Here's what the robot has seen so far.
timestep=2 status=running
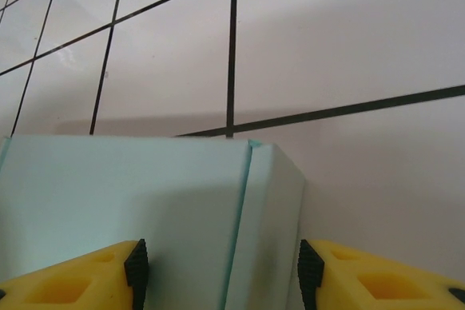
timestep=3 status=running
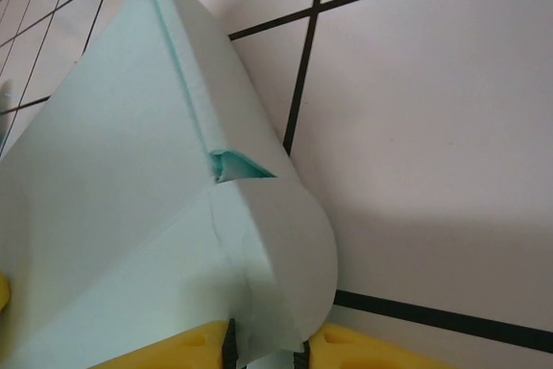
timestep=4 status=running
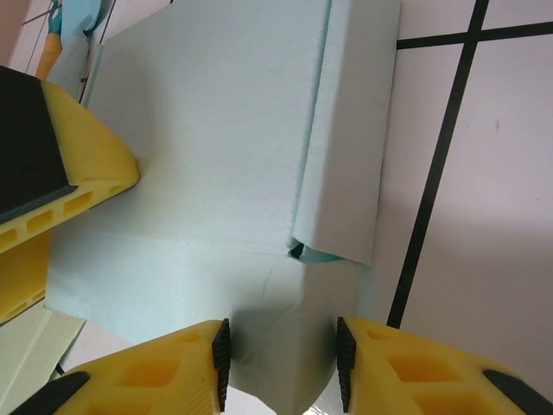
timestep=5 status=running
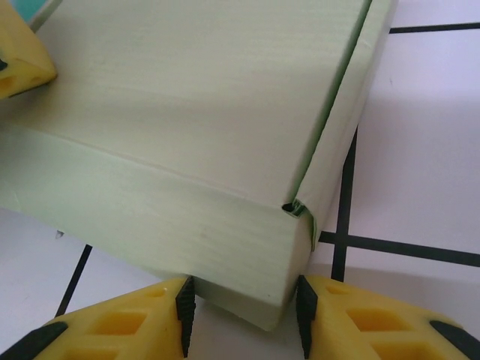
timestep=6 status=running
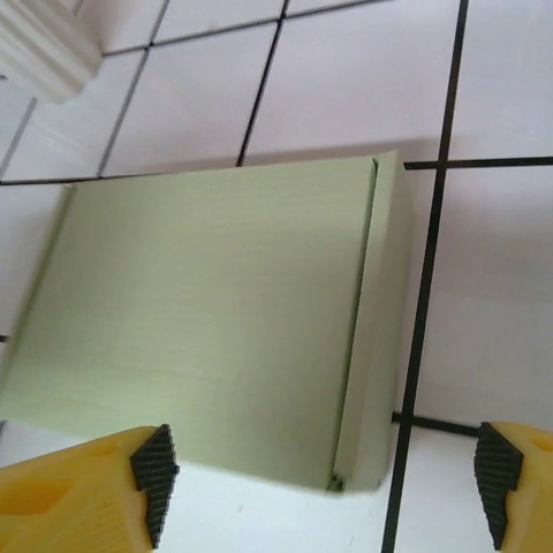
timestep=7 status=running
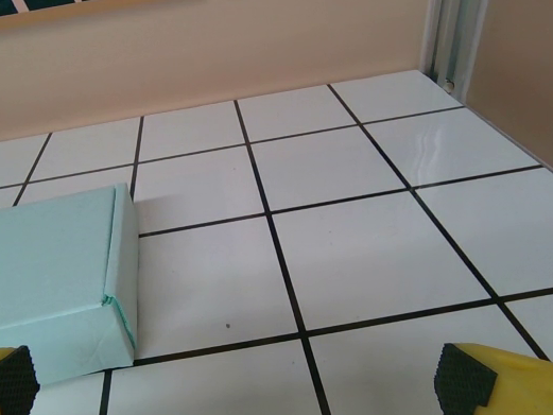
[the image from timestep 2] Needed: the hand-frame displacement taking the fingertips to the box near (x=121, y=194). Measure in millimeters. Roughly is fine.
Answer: 36 mm left; 5 mm up; 25 mm forward
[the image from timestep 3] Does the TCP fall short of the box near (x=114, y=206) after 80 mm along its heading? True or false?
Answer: False
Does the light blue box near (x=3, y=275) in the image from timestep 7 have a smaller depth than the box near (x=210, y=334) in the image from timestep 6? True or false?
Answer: False
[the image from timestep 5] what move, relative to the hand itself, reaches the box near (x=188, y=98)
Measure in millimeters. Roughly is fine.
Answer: 20 mm left; 53 mm up; 34 mm forward
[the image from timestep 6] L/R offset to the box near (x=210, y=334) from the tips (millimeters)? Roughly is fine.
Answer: 37 mm left
